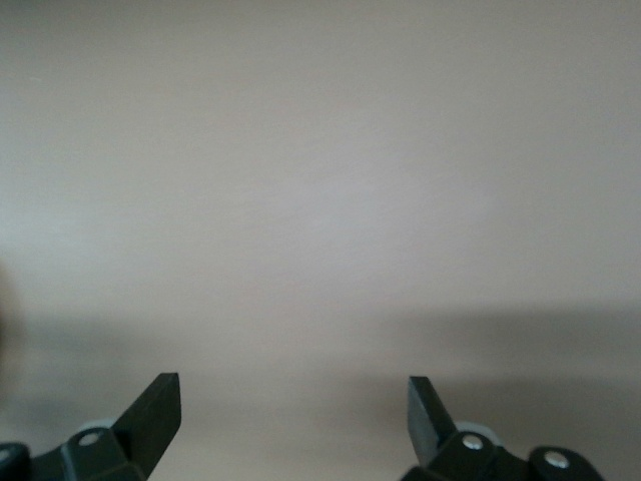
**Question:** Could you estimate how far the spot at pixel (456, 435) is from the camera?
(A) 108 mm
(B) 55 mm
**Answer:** (A)

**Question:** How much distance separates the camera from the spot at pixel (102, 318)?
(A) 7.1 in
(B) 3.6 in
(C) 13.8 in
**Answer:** (C)

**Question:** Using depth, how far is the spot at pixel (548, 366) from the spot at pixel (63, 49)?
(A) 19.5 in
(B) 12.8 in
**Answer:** (A)

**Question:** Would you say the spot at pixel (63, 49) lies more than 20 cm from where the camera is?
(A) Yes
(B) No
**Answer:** (A)

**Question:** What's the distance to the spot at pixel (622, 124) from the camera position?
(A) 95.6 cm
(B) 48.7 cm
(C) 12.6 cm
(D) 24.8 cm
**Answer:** (D)

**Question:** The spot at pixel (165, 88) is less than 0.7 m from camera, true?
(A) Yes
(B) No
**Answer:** (A)

